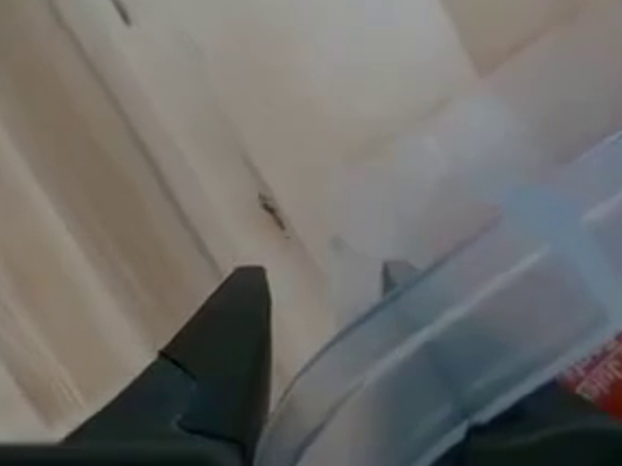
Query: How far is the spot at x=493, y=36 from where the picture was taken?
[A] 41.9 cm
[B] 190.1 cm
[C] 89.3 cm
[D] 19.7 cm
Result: D
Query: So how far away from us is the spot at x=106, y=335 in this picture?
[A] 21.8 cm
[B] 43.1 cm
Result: A
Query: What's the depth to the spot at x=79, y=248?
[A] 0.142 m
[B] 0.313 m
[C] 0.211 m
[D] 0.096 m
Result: C
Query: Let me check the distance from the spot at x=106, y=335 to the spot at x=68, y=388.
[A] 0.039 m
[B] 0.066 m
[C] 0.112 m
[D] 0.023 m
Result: D
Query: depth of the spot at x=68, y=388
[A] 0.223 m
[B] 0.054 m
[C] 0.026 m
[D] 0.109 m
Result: A
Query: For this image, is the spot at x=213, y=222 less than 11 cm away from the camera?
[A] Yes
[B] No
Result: B
